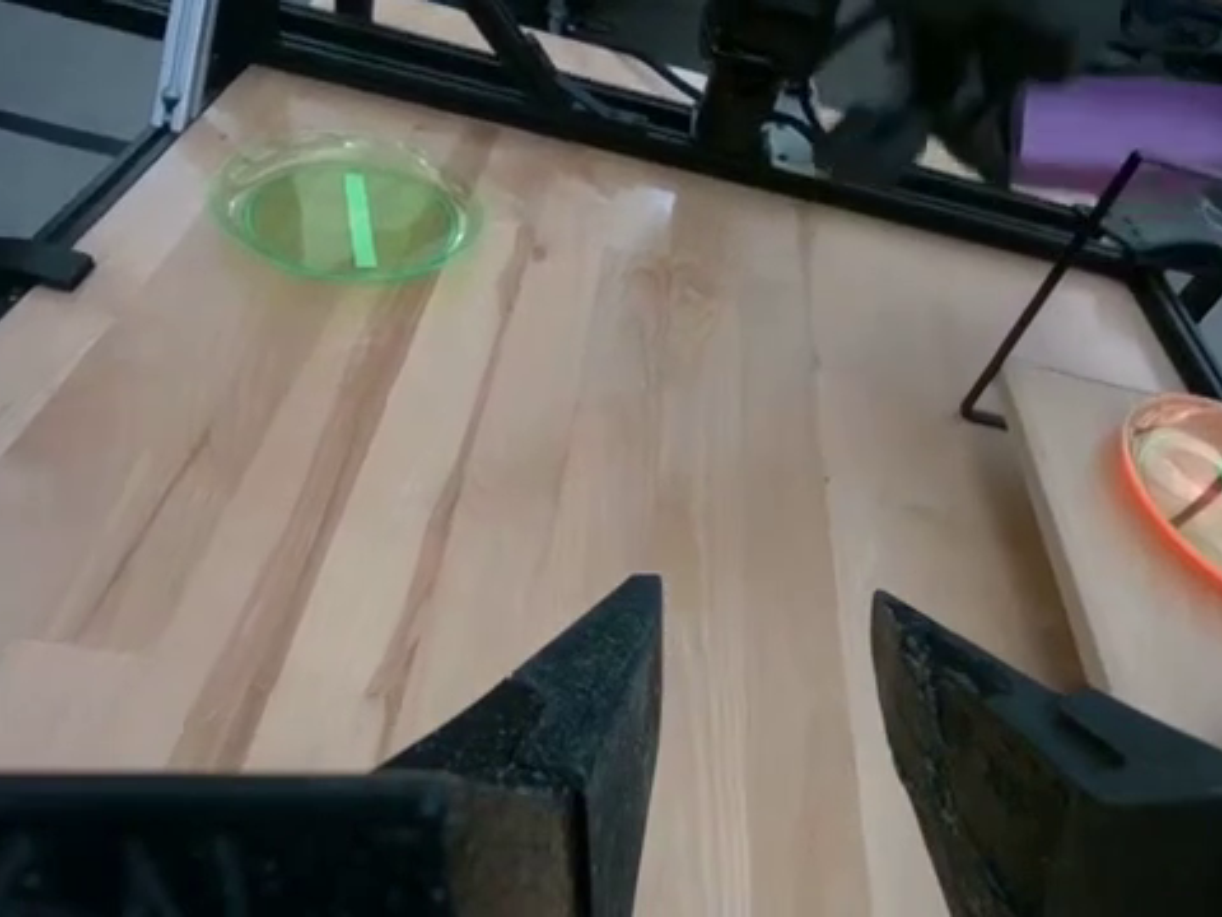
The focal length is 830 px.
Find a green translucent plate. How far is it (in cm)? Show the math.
Pixel: (334, 202)
Opposite edges: (212, 208), (474, 208)
Size in the image = 474 - 212 = 262 px
Actual size ≈ 15.4 cm
Distance = focal length × actual size / size in the image = 830 × 15.4 / 262 = 48.8 cm
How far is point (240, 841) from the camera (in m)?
0.037
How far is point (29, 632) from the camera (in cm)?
30.0
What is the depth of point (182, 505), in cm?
34.8
